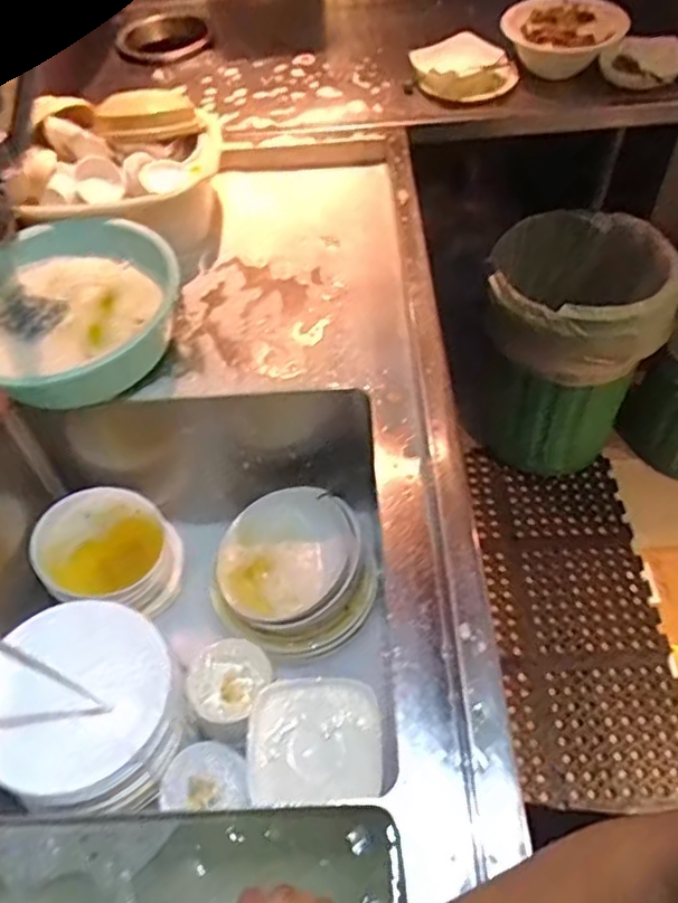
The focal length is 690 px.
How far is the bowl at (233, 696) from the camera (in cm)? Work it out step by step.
Opposite edges: (230, 638), (231, 745)
Real span: about 14.3 cm
Span in the image = sqrt((231 - 230)^2 + (745 - 638)^2) = 107 px
Distance from the camera = focal length * real span / span in the image = 690 * 14.3 / 107 = 92.2 cm
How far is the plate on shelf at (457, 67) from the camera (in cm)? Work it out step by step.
Opposite edges: (412, 67), (517, 67)
Real span: about 20.5 cm
Span in the image = 517 - 412 = 105 px
Distance from the camera = focal length * real span / span in the image = 690 * 20.5 / 105 = 134.7 cm
